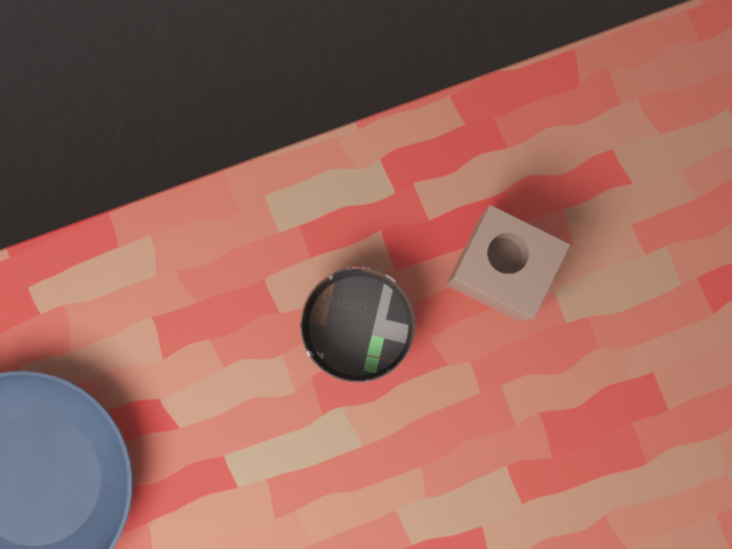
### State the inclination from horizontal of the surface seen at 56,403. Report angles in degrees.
32

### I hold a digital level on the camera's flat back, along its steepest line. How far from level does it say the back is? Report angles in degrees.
5

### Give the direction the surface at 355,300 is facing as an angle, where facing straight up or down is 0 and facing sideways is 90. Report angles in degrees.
0

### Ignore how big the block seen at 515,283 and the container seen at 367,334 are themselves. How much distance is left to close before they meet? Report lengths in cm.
4

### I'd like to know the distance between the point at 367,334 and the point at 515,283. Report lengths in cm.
14

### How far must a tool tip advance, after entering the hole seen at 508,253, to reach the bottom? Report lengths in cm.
3

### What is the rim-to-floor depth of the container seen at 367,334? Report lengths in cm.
4

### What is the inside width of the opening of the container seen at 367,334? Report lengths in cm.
9

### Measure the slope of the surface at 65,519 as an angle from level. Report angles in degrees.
0

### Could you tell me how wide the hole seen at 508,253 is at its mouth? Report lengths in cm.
3

